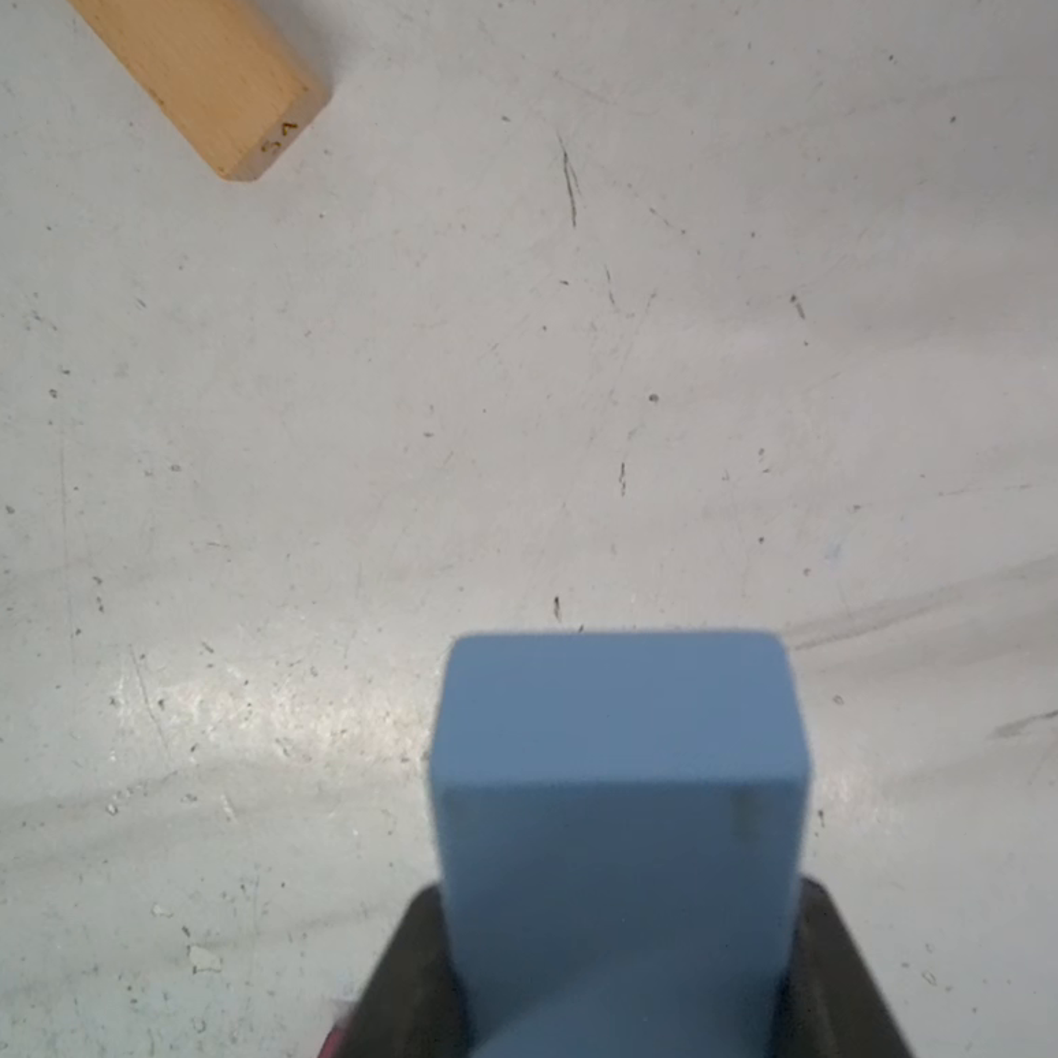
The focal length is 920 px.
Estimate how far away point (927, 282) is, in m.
0.188
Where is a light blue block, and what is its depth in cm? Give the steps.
Location: (621, 747)
Endpoints: (448, 919), (795, 914)
Size in pixels = sqrt((795 - 448)^2 + (919 - 914)^2) = 347 px
Actual size: about 2.7 cm
Depth = focal length * actual size / size in pixels = 920 * 2.7 / 347 = 7.2 cm
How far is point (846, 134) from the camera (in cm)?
18.4
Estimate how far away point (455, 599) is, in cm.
20.7
